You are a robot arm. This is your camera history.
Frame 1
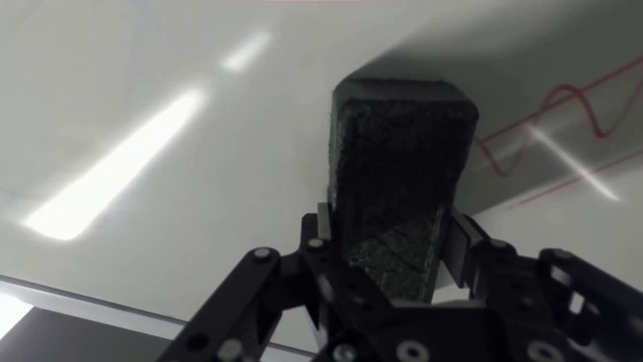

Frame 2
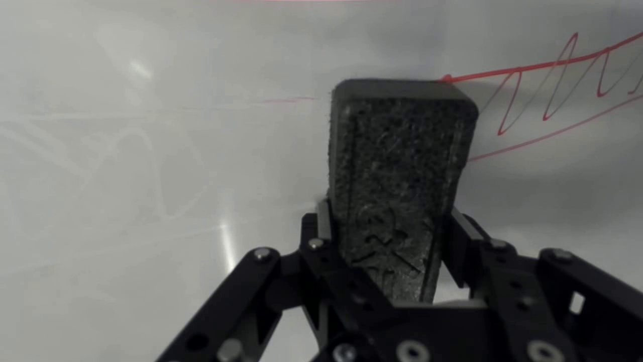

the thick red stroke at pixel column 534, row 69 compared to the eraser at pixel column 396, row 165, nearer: The eraser.
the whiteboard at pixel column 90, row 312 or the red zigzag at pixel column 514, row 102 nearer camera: The whiteboard.
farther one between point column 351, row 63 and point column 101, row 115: Point column 351, row 63.
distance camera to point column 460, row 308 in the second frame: 10 centimetres.
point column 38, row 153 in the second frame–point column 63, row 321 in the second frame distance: 7 centimetres.
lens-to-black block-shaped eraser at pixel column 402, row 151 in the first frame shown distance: 13 centimetres.
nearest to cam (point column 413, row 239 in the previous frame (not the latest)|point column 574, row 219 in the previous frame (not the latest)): Point column 413, row 239 in the previous frame (not the latest).
